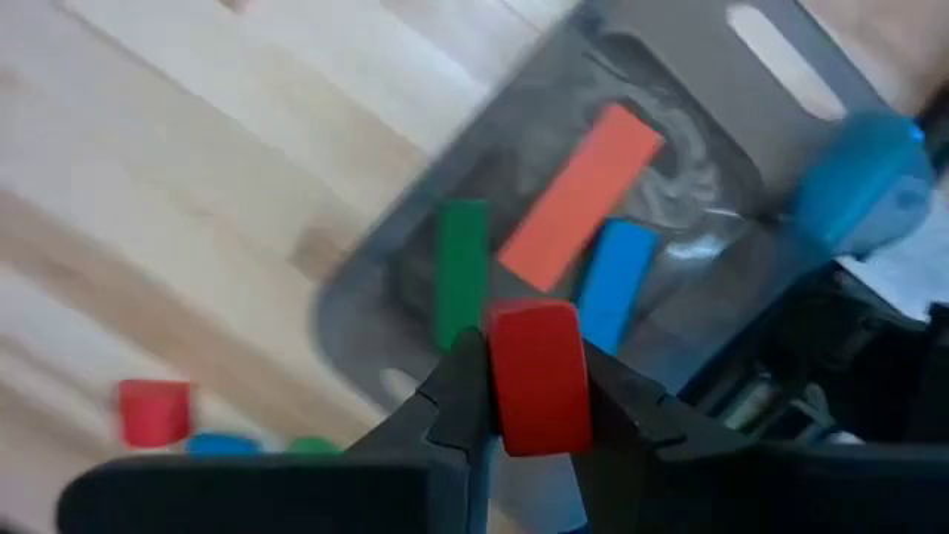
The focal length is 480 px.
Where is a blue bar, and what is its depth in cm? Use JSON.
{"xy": [616, 282], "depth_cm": 23.3}
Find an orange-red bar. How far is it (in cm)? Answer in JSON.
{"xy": [580, 196], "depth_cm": 22.3}
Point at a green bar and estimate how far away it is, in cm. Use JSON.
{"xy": [463, 273], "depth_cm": 23.0}
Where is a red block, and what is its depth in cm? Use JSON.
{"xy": [536, 370], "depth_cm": 8.1}
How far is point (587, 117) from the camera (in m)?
0.235
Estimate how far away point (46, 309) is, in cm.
25.3
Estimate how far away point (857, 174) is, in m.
0.213
